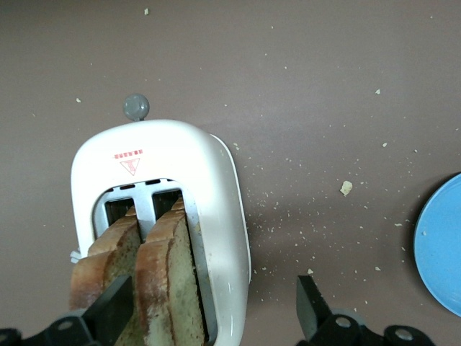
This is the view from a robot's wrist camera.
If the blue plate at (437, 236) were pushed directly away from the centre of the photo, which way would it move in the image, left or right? Right
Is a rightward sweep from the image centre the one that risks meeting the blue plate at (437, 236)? Yes
